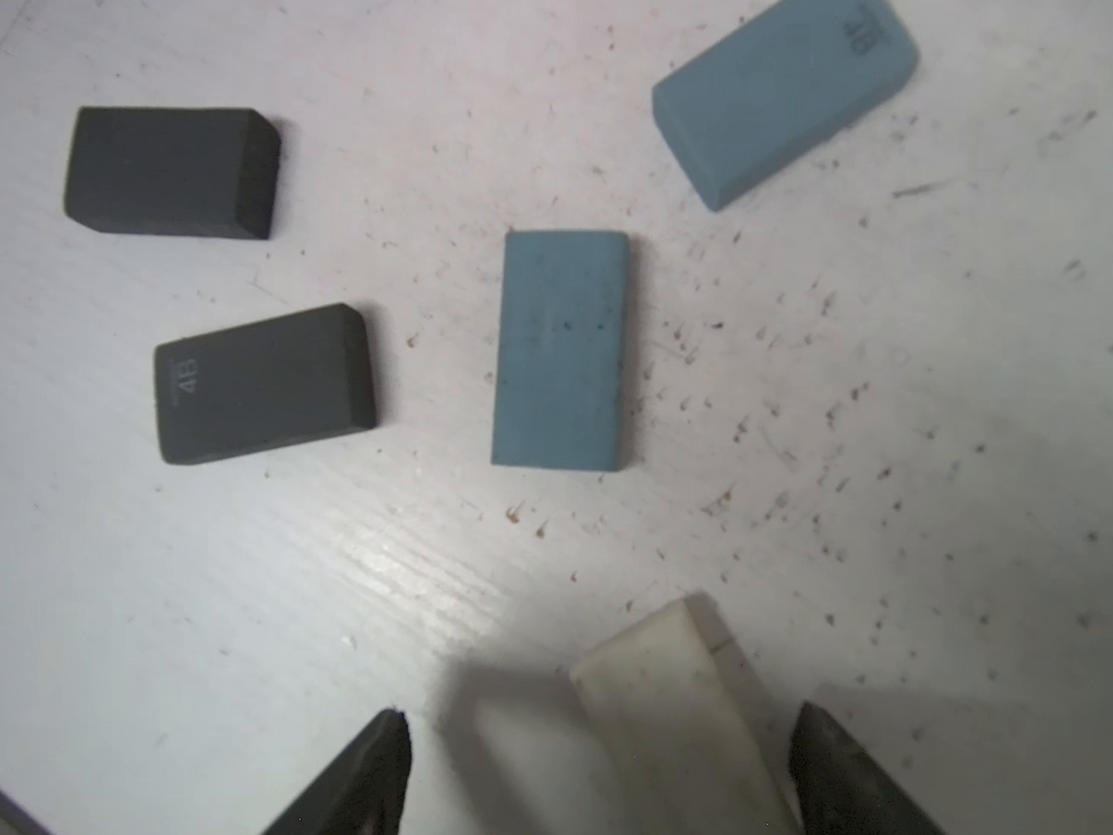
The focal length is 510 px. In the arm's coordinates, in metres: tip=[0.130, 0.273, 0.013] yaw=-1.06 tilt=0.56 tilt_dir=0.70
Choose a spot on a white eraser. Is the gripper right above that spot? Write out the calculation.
White eraser: pixel (683, 741)
Going straight down, the gripper lands at: (601, 729)
Error right in the image ≈ 0.016 m
Error up in the image ≈ -0.001 m
Image right, in the arm's axes = (cos(yaw), sin(yaw)) = (cos(-1.06), sin(-1.06)) = (0.489, -0.872)
Image up, in the arm's axes = (-sin(yaw), cos(yaw)) = (0.872, 0.489)
Move = error right × image right + error up × image up = 0.016 × (0.489, -0.872) + (-0.001) × (0.872, 0.489) = (0.007, -0.014) m
Goal = tip + move = (0.130, 0.273) + (0.007, -0.014) = (0.137, 0.259) m
Length of the move = √(0.007² + (-0.014)²) = 0.016 m
Lined up (within 0.02 m)? 0.016 < 0.02, so yes
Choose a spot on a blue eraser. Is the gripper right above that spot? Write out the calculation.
Blue eraser: pixel (562, 347)
Going straight down, the gripper lands at: (601, 729)
Error right in the image ≈ -0.008 m
Error up in the image ≈ 0.068 m
Image right, in the arm's axes = (cos(yaw), sin(yaw)) = (cos(-1.06), sin(-1.06)) = (0.489, -0.872)
Image up, in the arm's axes = (-sin(yaw), cos(yaw)) = (0.872, 0.489)
Move = error right × image right + error up × image up = -0.008 × (0.489, -0.872) + 0.068 × (0.872, 0.489) = (0.055, 0.040) m
Goal = tip + move = (0.130, 0.273) + (0.055, 0.040) = (0.185, 0.313) m
Length of the move = √(0.055² + 0.040²) = 0.068 m
Lined up (within 0.02 m)? 0.068 ≥ 0.02, so no
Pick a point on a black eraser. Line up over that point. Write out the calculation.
Black eraser: pixel (263, 383)
Going straight down, the gripper lands at: (601, 729)
Error right in the image ≈ -0.070 m
Error up in the image ≈ 0.062 m
Image right, in the arm's axes = (cos(yaw), sin(yaw)) = (cos(-1.06), sin(-1.06)) = (0.489, -0.872)
Image up, in the arm's axes = (-sin(yaw), cos(yaw)) = (0.872, 0.489)
Move = error right × image right + error up × image up = -0.070 × (0.489, -0.872) + 0.062 × (0.872, 0.489) = (0.020, 0.091) m
Goal = tip + move = (0.130, 0.273) + (0.020, 0.091) = (0.150, 0.364) m
Length of the move = √(0.020² + 0.091²) = 0.093 m
Lined up already (within 0.02 m)? 0.093 ≥ 0.02, so no
